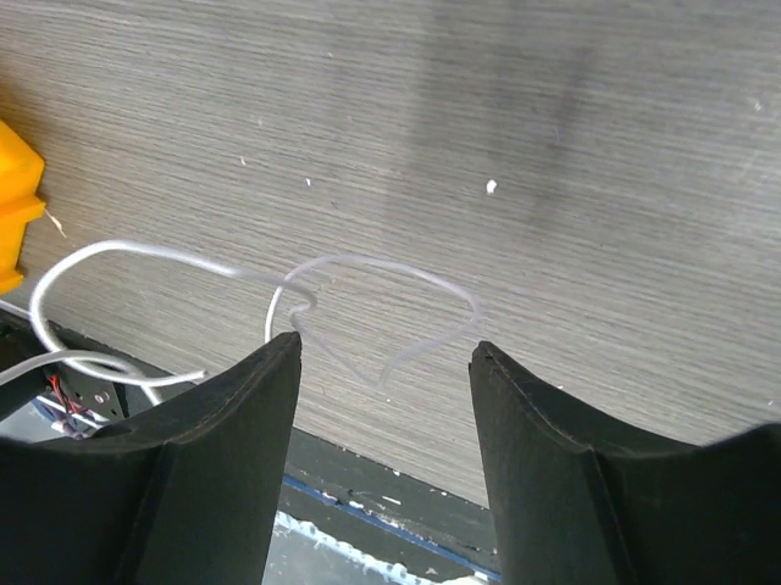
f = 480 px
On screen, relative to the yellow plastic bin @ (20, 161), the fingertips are lower.
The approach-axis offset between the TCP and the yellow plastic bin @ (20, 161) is 12.6 centimeters.
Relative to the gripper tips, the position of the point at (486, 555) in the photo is lower.
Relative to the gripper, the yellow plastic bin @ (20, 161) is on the left.
